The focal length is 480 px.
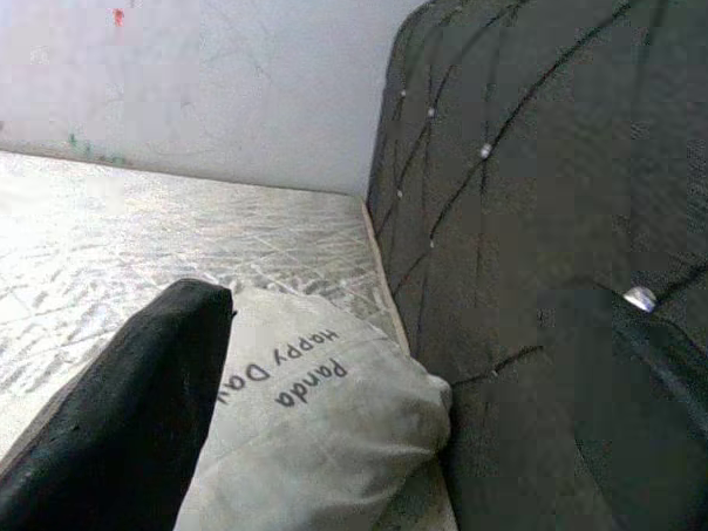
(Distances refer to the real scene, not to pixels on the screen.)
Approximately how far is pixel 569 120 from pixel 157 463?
402 millimetres

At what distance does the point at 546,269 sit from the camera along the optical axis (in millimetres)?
387

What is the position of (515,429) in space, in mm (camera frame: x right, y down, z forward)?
(139, 141, 411)

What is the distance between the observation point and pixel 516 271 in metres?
0.438

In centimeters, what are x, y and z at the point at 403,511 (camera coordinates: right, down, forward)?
(5.3, 26.2, 50.8)

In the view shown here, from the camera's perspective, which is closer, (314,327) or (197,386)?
(197,386)

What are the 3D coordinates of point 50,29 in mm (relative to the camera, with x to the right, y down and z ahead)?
(-753, -585, 1180)

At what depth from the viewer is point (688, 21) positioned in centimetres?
28.4

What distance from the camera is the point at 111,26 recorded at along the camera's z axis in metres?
1.181

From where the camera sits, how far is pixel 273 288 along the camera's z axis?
34.31 inches

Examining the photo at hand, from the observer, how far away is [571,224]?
362 millimetres

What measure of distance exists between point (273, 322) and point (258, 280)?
0.386m

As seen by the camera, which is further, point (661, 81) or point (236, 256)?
point (236, 256)

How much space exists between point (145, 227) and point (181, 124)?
1.344ft

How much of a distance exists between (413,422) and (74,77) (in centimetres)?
125.7

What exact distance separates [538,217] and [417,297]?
1.133 ft

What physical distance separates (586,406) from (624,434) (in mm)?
11

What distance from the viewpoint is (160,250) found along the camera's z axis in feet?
3.060

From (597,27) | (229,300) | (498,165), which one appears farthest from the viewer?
(498,165)

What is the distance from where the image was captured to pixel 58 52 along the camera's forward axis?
120.1 centimetres

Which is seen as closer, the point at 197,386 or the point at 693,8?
the point at 197,386

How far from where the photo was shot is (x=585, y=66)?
14.88 inches

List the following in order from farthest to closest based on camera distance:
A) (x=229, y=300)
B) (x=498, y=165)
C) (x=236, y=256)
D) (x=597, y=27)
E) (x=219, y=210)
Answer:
(x=219, y=210)
(x=236, y=256)
(x=498, y=165)
(x=597, y=27)
(x=229, y=300)
